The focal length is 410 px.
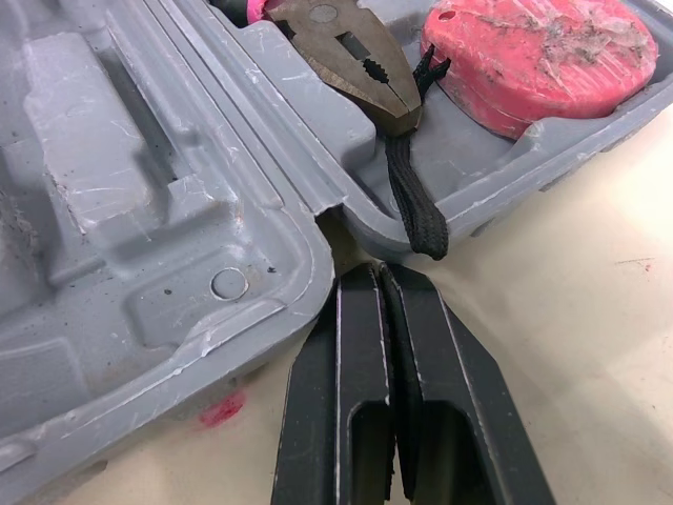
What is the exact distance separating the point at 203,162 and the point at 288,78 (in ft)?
0.103

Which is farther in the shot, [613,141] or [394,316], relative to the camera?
[613,141]

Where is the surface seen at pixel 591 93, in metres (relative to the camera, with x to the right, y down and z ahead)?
(0.065, -0.040, 0.104)

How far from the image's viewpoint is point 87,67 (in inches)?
4.07

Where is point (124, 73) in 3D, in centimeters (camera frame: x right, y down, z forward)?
(-5.5, -4.6, 10.6)

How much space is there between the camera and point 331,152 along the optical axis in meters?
0.093

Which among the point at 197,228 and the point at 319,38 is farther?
the point at 319,38

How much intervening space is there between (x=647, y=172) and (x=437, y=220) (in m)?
0.079

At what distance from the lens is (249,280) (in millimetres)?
87

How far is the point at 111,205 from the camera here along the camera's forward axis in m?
0.085

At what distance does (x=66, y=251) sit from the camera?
0.278 feet

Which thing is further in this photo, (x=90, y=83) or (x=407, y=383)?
(x=90, y=83)

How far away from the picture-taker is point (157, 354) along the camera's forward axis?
0.078 meters

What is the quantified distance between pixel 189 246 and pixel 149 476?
44mm

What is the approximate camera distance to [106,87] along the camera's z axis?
10.0 centimetres

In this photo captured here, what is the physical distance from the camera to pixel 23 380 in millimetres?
75

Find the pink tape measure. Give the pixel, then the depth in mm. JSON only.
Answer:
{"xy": [536, 53], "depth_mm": 111}
